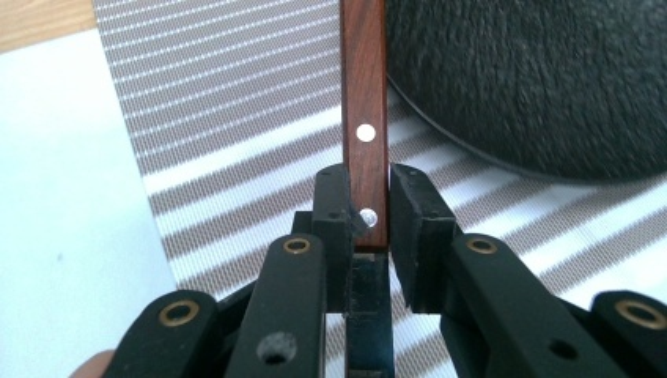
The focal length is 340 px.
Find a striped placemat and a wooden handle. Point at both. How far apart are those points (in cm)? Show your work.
Striped placemat: pixel (225, 66), depth ≈ 19.7 cm
Wooden handle: pixel (362, 111), depth ≈ 10.6 cm
Gap across the image ≈ 8.5 cm
Depth gap = 19.7 - 10.6 = 9.1 cm
Distance = √(gap across the image² + depth gap²) = √(8.5² + 9.1²) = 12.5 cm
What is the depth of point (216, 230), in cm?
16.1
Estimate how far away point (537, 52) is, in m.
0.203
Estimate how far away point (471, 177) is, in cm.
17.9
